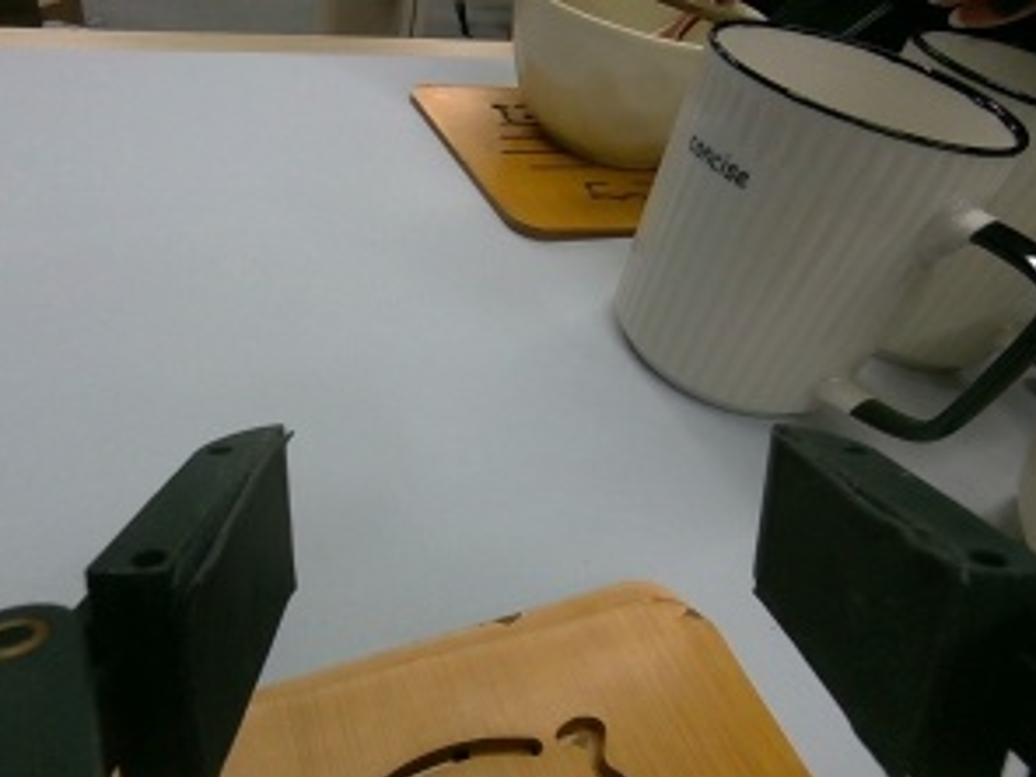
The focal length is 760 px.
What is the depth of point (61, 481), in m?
0.18
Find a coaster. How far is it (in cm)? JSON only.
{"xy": [561, 197], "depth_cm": 32.5}
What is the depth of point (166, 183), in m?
0.28
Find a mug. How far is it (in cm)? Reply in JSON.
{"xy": [838, 159], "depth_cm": 18.6}
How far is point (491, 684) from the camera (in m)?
0.15
